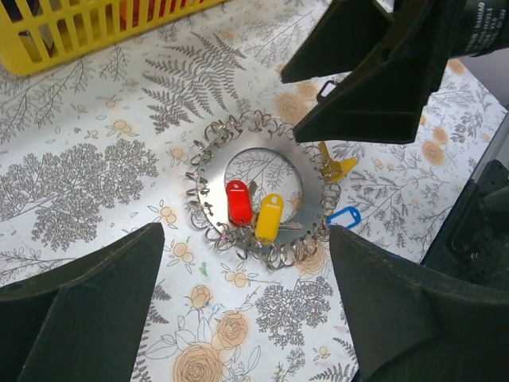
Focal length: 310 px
- Is a gripper opening of 9 millimetres too small to fit around the yellow tag @ (269, 219)? (Y/N)
= Y.
- Horizontally in the photo, is the path from the yellow key to the red tag @ (238, 203) to the right or to the left?
= left
- what move in the camera's directions, left/right, up/down and forward/back, gets the yellow tag @ (269, 219) to where the yellow key @ (339, 167) is? Use mm. Count right and up and forward as positive.
= [80, 52, 51]
- To reach the red tag @ (238, 203), does the blue tag @ (343, 216) need to go left or right, judging by the image?
= left
- The red tag @ (238, 203) wider than 50 millimetres? (Y/N)
= N.
